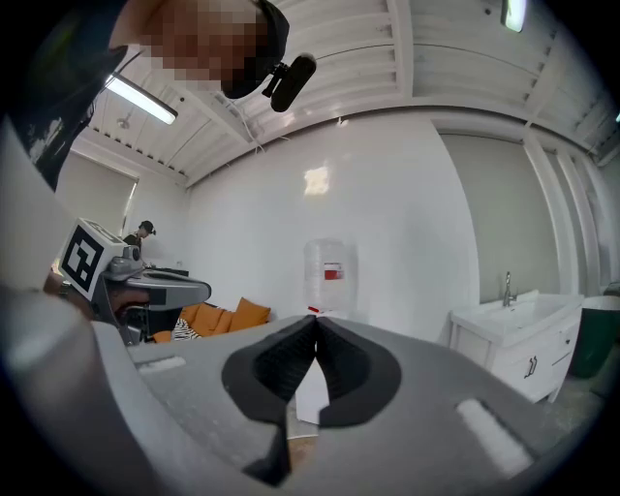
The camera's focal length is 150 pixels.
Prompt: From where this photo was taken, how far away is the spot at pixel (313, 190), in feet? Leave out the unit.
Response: 4.4

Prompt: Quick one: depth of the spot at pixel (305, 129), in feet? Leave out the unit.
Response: 5.2

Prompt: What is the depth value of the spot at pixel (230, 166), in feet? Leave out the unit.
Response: 6.7

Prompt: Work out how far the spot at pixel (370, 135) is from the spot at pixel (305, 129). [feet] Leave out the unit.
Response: 2.7

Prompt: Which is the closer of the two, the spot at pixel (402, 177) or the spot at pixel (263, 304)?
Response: spot at pixel (402, 177)

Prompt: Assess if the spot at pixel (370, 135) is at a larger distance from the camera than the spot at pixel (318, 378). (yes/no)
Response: Yes

